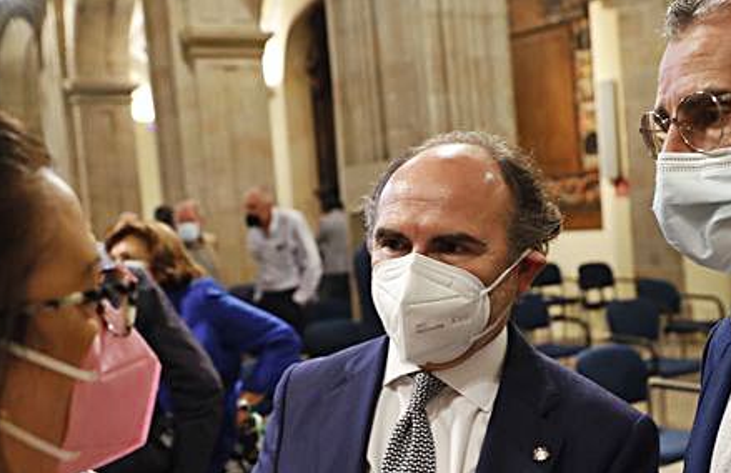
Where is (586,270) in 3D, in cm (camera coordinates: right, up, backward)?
(223, -35, -981)

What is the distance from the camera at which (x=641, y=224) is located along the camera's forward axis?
384 inches

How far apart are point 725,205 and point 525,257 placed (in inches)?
19.9

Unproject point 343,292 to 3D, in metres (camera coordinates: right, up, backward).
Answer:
(-0.22, -0.58, -10.05)

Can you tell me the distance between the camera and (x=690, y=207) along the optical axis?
1.36m

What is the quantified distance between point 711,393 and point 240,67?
1038 centimetres

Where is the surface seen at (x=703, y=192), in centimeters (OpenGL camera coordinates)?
(47, 6, -135)

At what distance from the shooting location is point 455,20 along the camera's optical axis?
7.98m

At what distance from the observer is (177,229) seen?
28.4 feet

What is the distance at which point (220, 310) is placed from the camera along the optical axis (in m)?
3.89

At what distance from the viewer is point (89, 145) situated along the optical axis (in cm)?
1424

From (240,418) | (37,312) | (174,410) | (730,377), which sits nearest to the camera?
(37,312)

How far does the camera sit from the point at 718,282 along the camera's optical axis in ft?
30.0

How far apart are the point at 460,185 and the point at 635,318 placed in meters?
5.25

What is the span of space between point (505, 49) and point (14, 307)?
7601mm

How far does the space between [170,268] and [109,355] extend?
2867 millimetres

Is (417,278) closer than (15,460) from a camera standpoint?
No

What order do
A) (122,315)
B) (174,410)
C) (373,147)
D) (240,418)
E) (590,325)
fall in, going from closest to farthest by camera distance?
1. (122,315)
2. (174,410)
3. (240,418)
4. (373,147)
5. (590,325)

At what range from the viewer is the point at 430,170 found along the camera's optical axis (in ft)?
5.71

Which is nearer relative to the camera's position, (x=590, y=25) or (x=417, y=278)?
(x=417, y=278)

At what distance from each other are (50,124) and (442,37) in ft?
29.4

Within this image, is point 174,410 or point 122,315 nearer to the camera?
point 122,315

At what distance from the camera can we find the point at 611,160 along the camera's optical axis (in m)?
10.4
